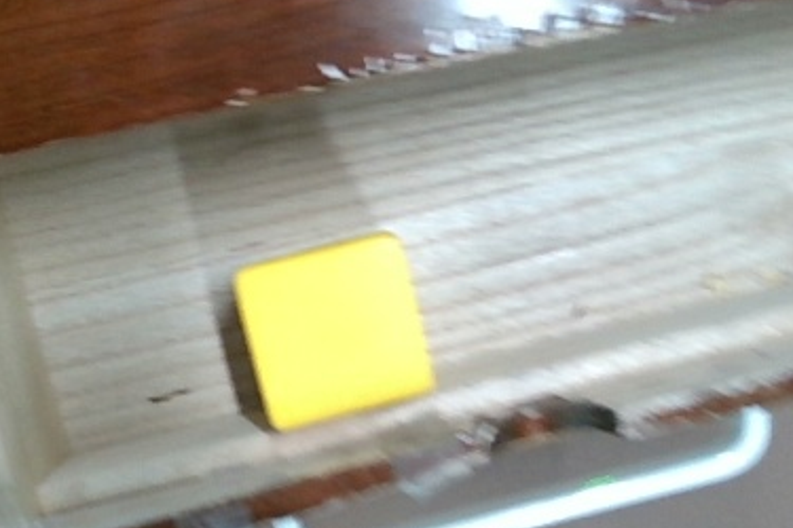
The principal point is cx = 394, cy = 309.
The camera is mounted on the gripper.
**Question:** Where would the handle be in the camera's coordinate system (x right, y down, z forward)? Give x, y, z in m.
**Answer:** (0.057, 0.067, 0.275)

